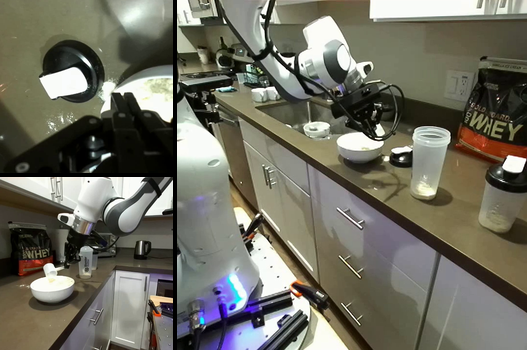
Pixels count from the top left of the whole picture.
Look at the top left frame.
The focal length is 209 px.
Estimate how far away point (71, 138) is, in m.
0.10
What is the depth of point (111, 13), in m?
0.25
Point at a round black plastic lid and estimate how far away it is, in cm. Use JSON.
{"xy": [72, 64], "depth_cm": 27.7}
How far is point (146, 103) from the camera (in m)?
0.22
